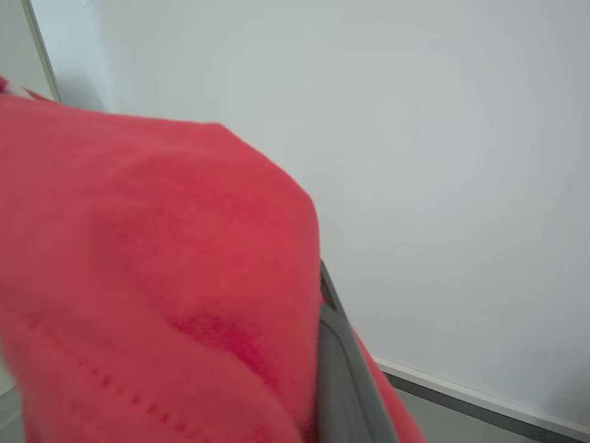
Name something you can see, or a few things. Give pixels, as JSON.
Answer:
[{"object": "cloth", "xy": [125, 247]}]

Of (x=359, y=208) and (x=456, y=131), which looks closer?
(x=456, y=131)

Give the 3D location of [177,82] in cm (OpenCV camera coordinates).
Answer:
(-24.3, -28.4, 63.4)

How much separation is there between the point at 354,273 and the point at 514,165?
0.338m

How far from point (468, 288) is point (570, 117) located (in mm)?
283

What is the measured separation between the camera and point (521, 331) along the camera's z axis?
467 mm

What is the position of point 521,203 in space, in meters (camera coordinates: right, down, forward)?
(0.299, -0.024, 0.387)

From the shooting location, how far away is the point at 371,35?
1.311 feet

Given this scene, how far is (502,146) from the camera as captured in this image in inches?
14.65

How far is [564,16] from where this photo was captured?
0.953ft

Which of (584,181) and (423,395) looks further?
(423,395)

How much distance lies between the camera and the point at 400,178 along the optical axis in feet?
1.530

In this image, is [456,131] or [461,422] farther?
[461,422]

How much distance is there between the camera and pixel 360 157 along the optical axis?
19.14 inches

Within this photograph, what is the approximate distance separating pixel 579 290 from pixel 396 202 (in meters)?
0.284

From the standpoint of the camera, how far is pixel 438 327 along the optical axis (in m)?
0.557

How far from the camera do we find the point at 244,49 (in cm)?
51.3

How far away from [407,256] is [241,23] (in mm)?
472
